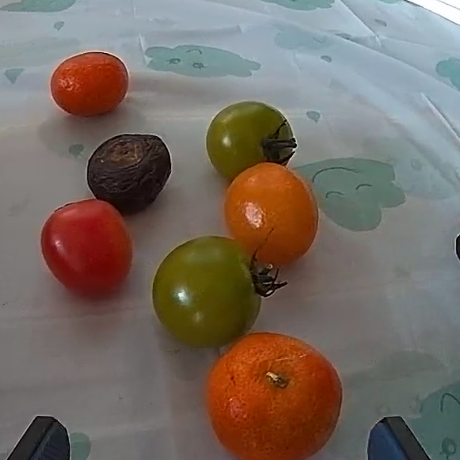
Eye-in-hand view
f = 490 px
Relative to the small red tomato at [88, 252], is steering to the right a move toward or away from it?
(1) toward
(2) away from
(2) away from
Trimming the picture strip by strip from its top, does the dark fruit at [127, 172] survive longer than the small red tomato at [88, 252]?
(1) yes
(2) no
(2) no
